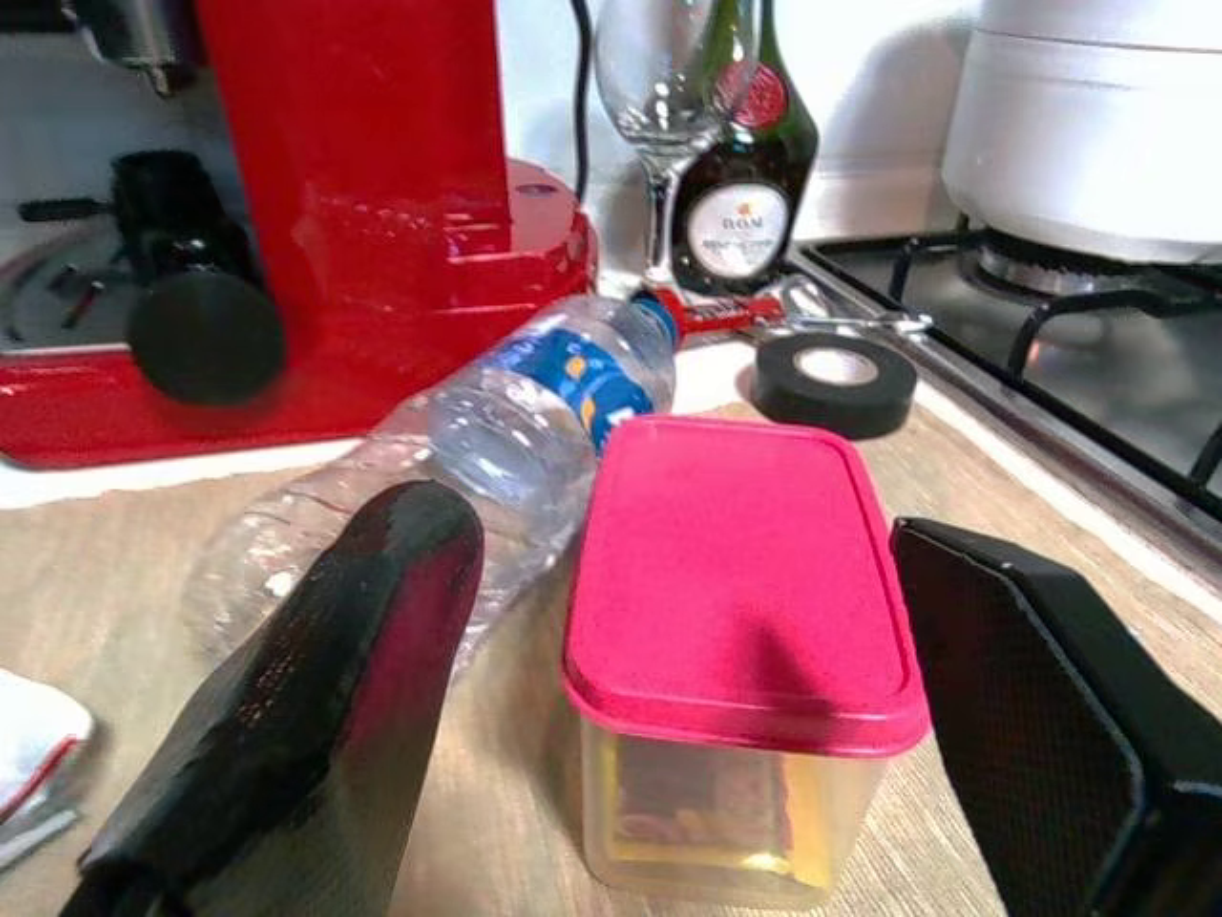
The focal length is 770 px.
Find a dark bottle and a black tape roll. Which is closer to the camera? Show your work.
Dark bottle: pixel (739, 191), depth ≈ 43.6 cm
Black tape roll: pixel (837, 383), depth ≈ 34.5 cm
Compare the depths: 34.5 < 43.6
Closer: black tape roll
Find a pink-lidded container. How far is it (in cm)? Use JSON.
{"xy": [745, 677], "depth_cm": 13.5}
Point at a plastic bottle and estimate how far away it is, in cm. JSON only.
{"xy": [510, 430], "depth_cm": 22.6}
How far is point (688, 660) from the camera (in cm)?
13.8
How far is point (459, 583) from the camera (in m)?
0.097
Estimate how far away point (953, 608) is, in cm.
8.7
